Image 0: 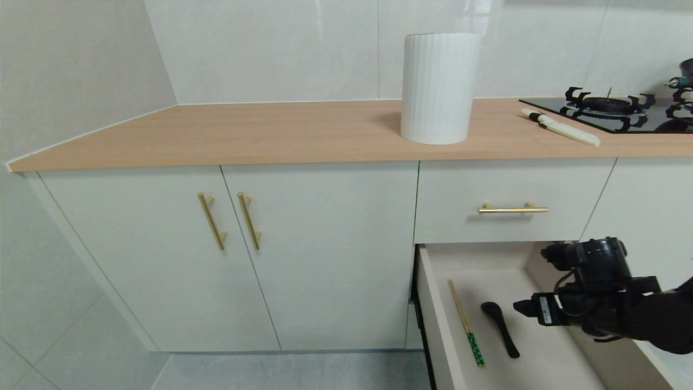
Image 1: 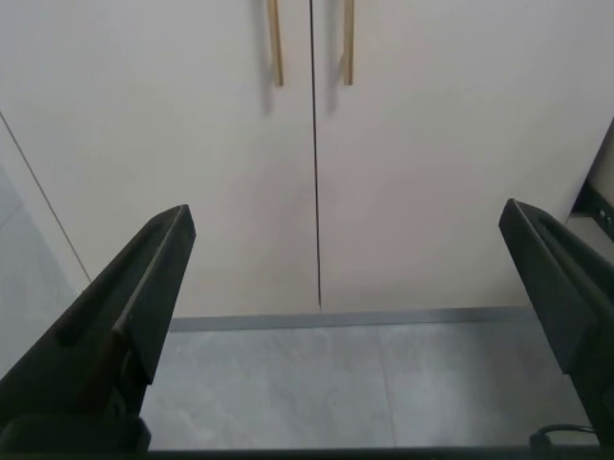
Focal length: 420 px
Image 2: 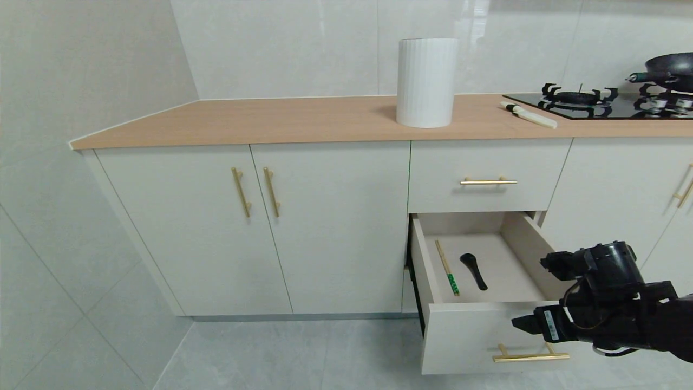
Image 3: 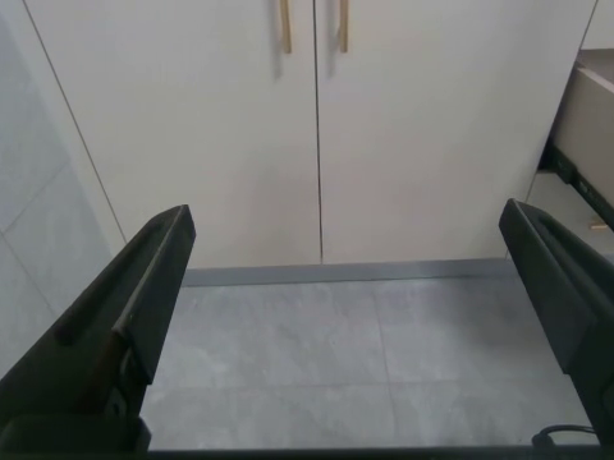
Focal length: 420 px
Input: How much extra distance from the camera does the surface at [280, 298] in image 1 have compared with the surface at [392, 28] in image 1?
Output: 282 mm
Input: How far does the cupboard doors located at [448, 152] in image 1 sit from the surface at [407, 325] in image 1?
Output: 435 mm
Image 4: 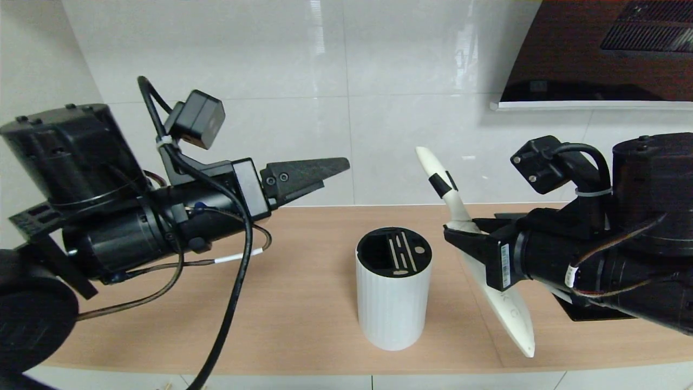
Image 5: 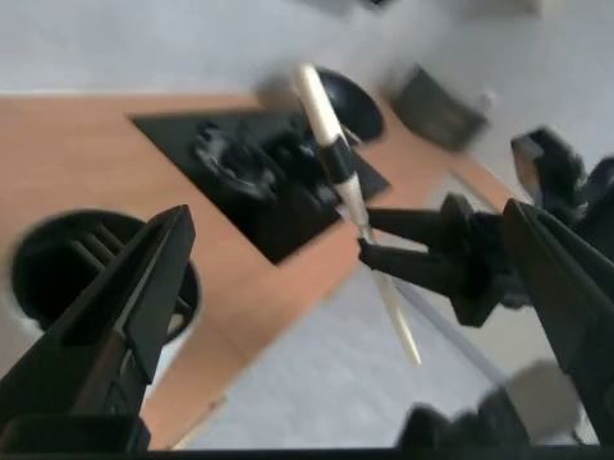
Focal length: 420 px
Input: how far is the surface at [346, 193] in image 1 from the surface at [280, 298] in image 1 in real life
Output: 244 mm
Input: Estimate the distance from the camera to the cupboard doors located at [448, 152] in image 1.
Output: 539 mm
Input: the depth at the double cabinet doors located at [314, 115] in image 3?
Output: 649 mm
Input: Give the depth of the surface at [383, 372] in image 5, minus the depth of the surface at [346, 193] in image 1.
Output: 1235 mm
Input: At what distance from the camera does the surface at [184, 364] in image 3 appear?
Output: 810 mm
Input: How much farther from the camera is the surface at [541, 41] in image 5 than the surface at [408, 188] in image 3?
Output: 741 mm
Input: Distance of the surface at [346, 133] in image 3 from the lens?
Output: 668 mm
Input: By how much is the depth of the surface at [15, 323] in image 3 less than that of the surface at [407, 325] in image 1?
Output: 295 mm
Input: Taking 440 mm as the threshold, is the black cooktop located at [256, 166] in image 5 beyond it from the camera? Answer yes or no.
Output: Yes
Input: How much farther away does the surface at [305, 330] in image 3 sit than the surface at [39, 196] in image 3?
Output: 245 mm
